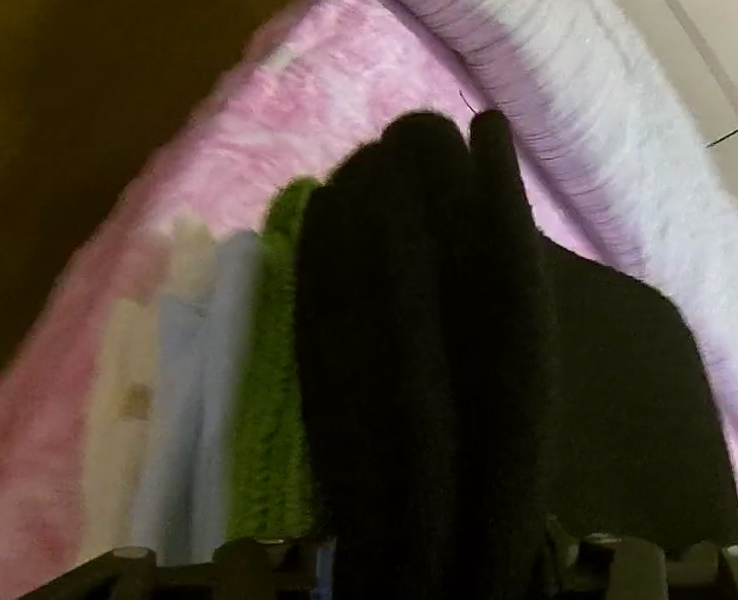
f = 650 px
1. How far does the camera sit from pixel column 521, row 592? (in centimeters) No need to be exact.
about 10 centimeters
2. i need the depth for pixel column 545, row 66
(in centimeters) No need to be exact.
about 70 centimeters
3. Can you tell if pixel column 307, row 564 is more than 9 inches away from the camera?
no
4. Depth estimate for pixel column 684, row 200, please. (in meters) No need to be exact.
about 0.90 meters
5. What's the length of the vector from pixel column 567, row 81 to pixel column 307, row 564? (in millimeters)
about 739 millimeters
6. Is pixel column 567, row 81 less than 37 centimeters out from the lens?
no
